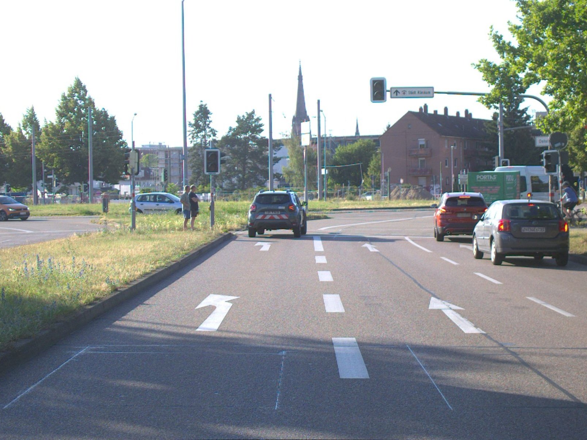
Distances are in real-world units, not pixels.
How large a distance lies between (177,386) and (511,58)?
24303mm

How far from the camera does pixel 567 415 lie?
9008 millimetres

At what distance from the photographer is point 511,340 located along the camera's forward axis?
13813 millimetres

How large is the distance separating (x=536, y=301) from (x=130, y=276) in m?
6.44

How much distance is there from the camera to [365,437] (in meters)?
8.11

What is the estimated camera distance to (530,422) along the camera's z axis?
28.6 feet

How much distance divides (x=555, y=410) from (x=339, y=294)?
34.3 ft

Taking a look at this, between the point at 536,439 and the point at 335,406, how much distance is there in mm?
1727

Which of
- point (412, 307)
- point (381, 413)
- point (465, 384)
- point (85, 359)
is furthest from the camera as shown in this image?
point (412, 307)

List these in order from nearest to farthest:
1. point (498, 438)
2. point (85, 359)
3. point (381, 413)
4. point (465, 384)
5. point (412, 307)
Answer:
1. point (498, 438)
2. point (381, 413)
3. point (465, 384)
4. point (85, 359)
5. point (412, 307)

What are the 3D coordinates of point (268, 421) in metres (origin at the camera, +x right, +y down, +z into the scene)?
(-0.18, 1.38, 8.70)

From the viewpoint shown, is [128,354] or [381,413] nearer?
[381,413]

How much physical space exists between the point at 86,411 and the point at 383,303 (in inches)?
360

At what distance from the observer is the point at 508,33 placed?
32962 mm

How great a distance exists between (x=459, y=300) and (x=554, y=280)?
17.2ft

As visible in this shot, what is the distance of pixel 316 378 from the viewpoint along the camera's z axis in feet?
35.1

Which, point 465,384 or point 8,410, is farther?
point 465,384

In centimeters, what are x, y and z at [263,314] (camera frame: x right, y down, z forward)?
(-38, 122, 1631)

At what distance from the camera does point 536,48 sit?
1303 inches

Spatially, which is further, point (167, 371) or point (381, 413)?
point (167, 371)

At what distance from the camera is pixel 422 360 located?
11861mm

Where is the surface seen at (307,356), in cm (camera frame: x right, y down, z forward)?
(14, 131, 1220)

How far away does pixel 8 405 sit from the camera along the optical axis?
9317 mm
